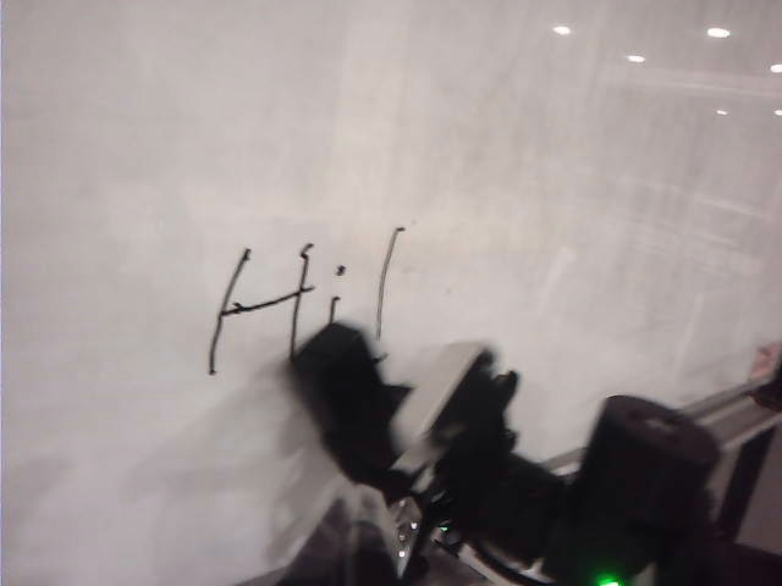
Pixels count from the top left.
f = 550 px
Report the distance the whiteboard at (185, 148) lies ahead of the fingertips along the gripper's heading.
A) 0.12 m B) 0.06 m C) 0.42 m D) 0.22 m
D
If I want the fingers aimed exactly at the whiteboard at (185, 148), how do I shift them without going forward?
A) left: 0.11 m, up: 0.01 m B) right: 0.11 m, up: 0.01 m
A
